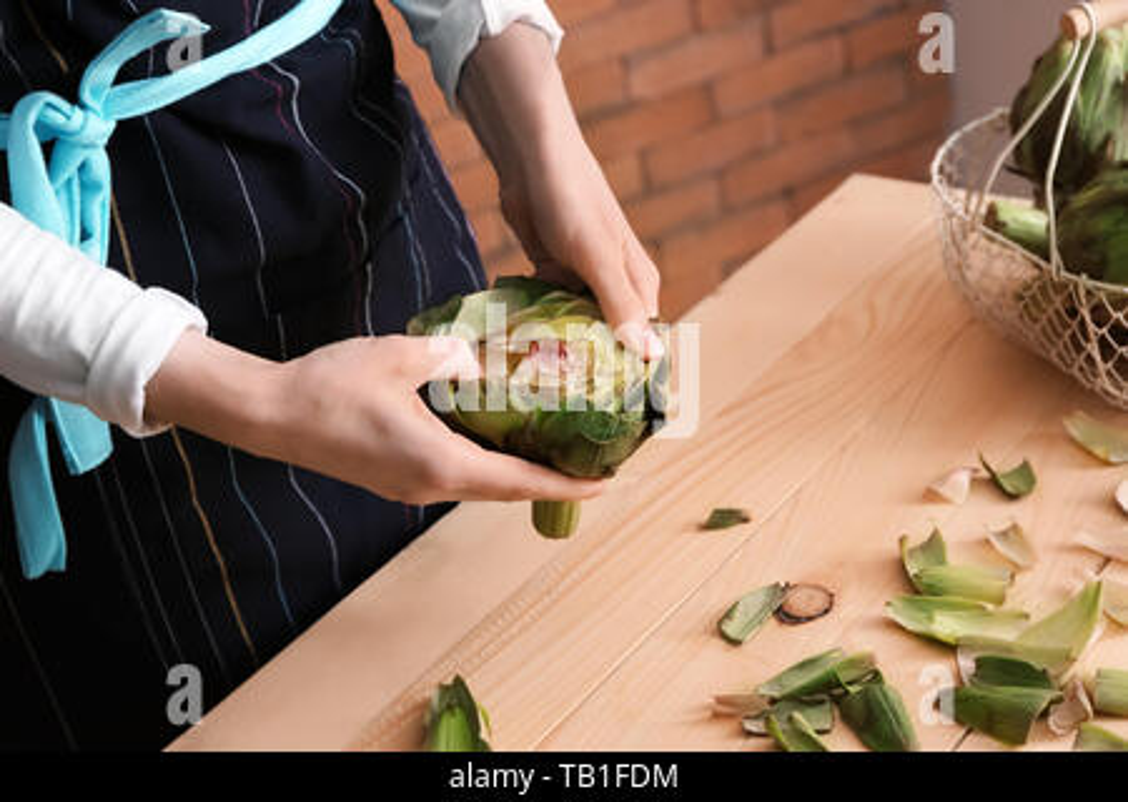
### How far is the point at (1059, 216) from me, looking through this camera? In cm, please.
122.2 centimetres.

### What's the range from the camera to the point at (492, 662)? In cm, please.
110.8 centimetres.

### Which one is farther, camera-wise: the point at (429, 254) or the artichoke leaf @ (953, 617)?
The point at (429, 254).

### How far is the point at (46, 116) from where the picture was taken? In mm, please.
1113 millimetres.

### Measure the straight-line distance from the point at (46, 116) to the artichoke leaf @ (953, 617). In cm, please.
48.7 centimetres.

